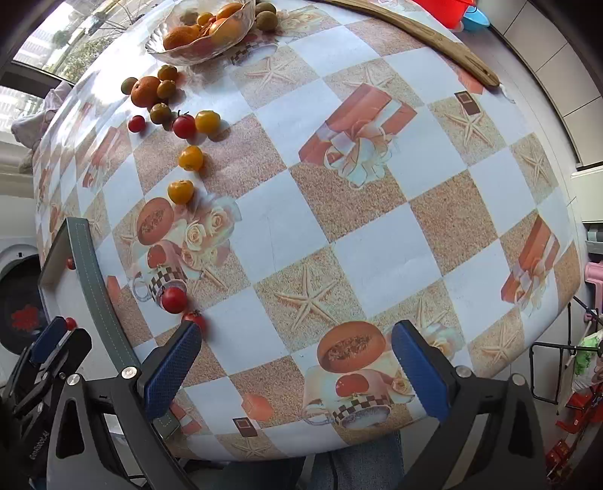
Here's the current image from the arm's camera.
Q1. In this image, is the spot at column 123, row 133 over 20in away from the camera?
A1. No

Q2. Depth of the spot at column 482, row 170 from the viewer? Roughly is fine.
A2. 5in, roughly.

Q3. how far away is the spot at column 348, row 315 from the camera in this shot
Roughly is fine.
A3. 6in.

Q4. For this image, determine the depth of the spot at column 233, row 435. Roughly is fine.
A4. 7in from the camera.

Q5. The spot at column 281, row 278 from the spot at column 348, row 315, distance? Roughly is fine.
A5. Around 2in, point to point.

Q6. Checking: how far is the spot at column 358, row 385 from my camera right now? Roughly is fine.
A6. Its depth is about 6in.

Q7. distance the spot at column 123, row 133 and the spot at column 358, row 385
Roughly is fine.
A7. approx 14in

